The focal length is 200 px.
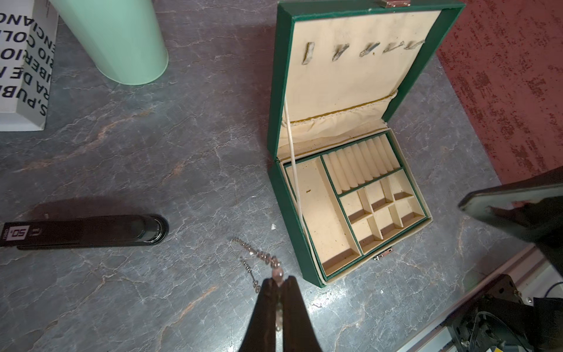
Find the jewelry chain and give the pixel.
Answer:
(258, 254)

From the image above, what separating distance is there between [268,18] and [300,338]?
51.6 centimetres

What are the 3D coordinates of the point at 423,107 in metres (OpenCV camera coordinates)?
(0.361, -0.157, 0.493)

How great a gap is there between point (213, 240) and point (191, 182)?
89 millimetres

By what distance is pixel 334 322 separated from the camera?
1.005 ft

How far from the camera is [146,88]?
31.7 centimetres

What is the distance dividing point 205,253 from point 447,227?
48.2 cm

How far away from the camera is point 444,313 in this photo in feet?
1.197

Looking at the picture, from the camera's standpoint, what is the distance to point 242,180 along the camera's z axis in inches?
12.69

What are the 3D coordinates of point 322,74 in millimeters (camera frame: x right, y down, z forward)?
(51, -112, 236)

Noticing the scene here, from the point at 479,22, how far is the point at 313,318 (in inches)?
30.75

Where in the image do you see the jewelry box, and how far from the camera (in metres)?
(289, 213), 0.298 metres

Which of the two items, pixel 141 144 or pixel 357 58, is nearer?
pixel 357 58

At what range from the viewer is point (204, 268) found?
0.277m

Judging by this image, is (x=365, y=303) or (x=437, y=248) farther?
(x=437, y=248)

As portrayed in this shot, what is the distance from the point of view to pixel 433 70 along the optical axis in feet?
1.781

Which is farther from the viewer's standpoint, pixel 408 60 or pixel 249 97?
pixel 249 97

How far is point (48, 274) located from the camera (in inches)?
9.13

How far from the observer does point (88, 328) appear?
230 millimetres
